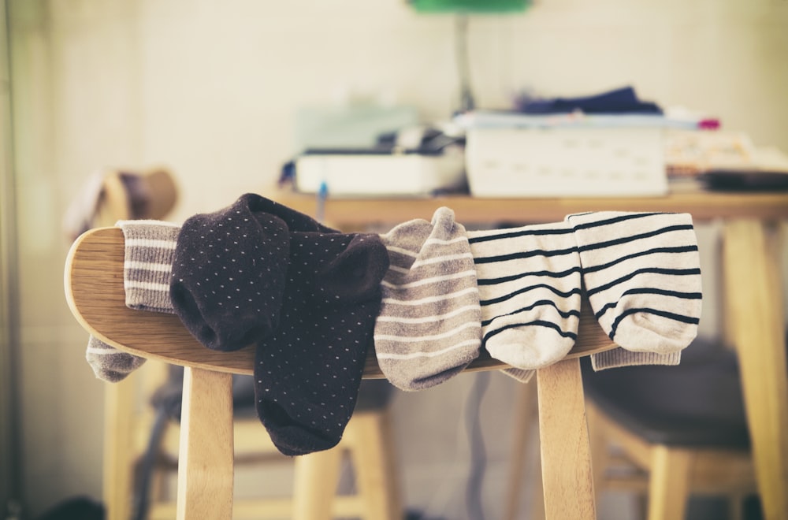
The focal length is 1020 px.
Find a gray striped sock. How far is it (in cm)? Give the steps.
Pixel: (428, 303)
Opposite edges: (421, 388), (439, 209)
Size in the image = sqrt((439 - 421)**2 + (388 - 209)**2) = 180 px
Actual size ~ 14.0 cm
Depth = focal length * actual size / size in the image = 1020 * 14.0 / 180 = 79.3 cm
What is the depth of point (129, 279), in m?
0.733
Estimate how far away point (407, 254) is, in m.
0.818
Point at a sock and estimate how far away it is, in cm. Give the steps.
Pixel: (320, 340)
Opposite edges: (288, 454), (347, 235)
Size in the image = sqrt((347 - 288)**2 + (454 - 235)**2) = 227 px
Actual size ~ 17.3 cm
Depth = focal length * actual size / size in the image = 1020 * 17.3 / 227 = 77.7 cm
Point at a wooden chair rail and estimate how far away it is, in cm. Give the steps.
Pixel: (175, 338)
Opposite edges: (68, 299), (612, 346)
Size in the image = sqrt((612 - 68)**2 + (346 - 299)**2) = 546 px
Actual size ~ 39.6 cm
Depth = focal length * actual size / size in the image = 1020 * 39.6 / 546 = 74.0 cm
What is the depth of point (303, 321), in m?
0.782
